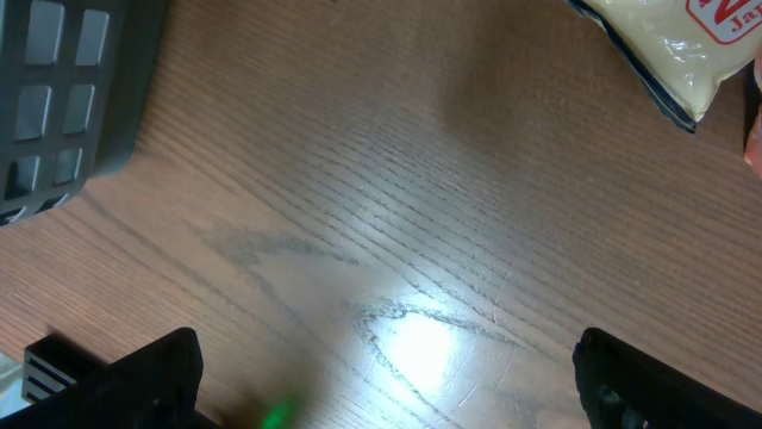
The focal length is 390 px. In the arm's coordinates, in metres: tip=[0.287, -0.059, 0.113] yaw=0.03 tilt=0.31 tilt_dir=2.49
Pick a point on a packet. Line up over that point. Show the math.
Packet: pixel (686, 41)
Where the gripper would land: (437, 218)
Error right in the picture ≈ 0.087 m
Error up in the picture ≈ 0.082 m
Picture right, in the arm's axes = (cos(yaw), sin(yaw)) = (cos(0.03), sin(0.03)) = (1.000, 0.030)
Picture up, in the arm's axes = (-sin(yaw), cos(yaw)) = (-0.030, 1.000)
Move = error right × picture right + error up × picture up = 0.087 × (1.000, 0.030) + 0.082 × (-0.030, 1.000) = (0.085, 0.085) m
Target = tip + move = (0.287, -0.059) + (0.085, 0.085) = (0.372, 0.026) m
Length of the move = √(0.085² + 0.085²) = 0.120 m
Lined up already (within 0.02 m)? 0.120 ≥ 0.02, so no
